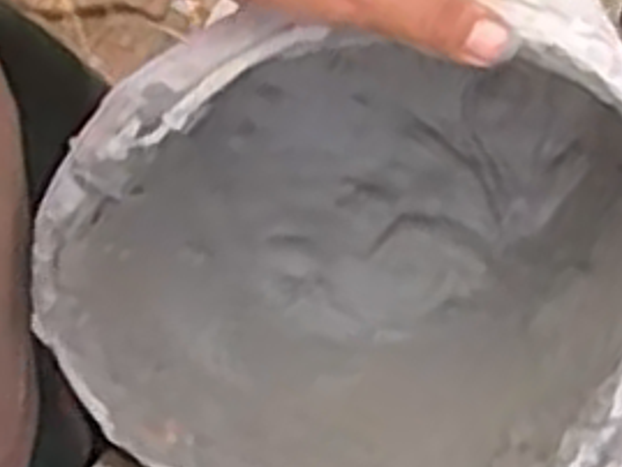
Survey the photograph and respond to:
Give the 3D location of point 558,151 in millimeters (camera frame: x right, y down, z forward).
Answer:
(123, -41, 717)

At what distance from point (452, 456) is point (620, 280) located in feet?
0.371

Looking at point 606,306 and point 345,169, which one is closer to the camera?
point 606,306

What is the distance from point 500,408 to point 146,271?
0.172 metres

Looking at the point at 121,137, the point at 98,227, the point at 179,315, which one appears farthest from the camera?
the point at 179,315

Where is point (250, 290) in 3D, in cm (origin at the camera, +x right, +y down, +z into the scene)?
(-2.8, 2.7, 70.3)

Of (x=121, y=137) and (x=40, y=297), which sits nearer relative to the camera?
(x=121, y=137)

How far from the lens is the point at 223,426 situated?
0.679 m

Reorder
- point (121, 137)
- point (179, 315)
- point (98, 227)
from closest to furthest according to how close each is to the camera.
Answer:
1. point (121, 137)
2. point (98, 227)
3. point (179, 315)

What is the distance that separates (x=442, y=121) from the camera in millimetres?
717

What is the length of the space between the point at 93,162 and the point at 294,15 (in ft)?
0.339

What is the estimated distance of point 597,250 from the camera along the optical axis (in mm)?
662

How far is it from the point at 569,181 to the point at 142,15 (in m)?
0.778

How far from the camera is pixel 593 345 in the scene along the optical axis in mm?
629

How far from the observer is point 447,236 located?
0.723m

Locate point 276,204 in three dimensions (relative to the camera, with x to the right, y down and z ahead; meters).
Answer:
(-0.017, -0.014, 0.715)

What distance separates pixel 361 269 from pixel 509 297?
74mm

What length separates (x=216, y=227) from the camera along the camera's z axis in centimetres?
70.8

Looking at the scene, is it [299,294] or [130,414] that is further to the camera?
[299,294]

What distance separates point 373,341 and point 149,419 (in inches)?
4.77

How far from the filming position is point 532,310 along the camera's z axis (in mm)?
689

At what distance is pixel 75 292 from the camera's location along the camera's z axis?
23.49 inches

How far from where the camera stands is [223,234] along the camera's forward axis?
0.708 metres
